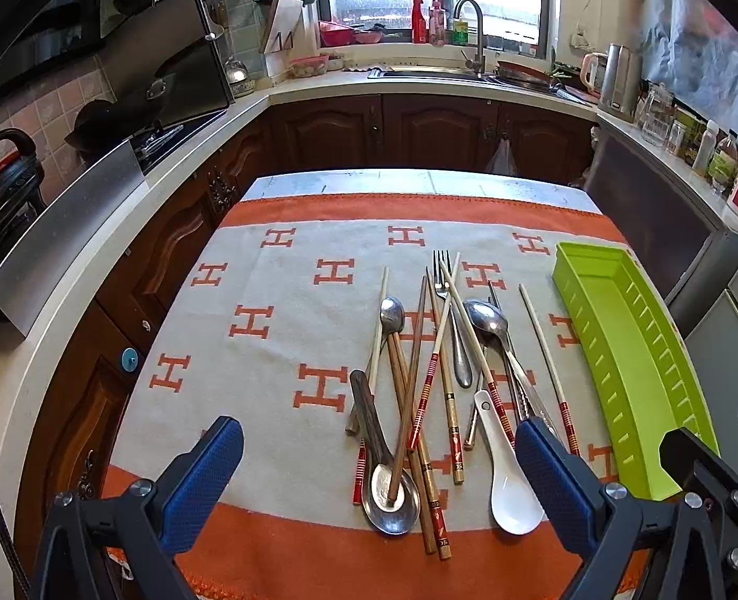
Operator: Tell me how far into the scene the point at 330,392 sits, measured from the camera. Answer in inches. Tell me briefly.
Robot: The point at 330,392 lies at roughly 10.8 in from the camera.
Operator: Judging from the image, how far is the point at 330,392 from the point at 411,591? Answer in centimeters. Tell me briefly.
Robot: The Euclidean distance from the point at 330,392 to the point at 411,591 measures 18.2 cm.
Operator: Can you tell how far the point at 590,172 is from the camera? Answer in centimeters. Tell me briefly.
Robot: The point at 590,172 lies at roughly 86.8 cm from the camera.
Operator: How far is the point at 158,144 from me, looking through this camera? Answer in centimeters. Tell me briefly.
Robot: The z-distance from the camera to the point at 158,144 is 60.2 cm.
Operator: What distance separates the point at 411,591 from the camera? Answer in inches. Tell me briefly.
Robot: The estimated depth of the point at 411,591 from the camera is 6.2 in.
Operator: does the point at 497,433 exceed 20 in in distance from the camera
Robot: No.
